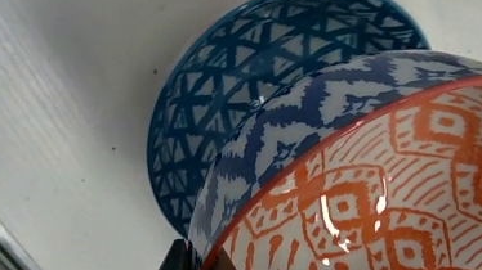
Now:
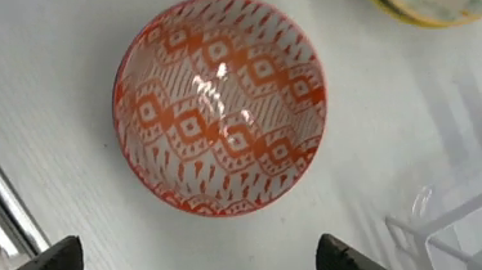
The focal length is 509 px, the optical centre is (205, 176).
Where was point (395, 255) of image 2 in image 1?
hidden
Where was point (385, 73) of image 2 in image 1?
out of view
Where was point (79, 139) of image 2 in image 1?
[77, 142]
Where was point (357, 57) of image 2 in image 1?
[463, 34]
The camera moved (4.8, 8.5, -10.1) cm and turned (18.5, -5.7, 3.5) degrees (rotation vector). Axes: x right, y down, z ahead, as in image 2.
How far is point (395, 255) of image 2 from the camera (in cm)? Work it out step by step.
Same point in image 1: hidden, so can't triangulate
Depth ≈ 38.7 cm
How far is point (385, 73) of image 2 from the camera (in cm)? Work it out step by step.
Same point in image 1: out of view, so can't triangulate
Depth ≈ 35.7 cm
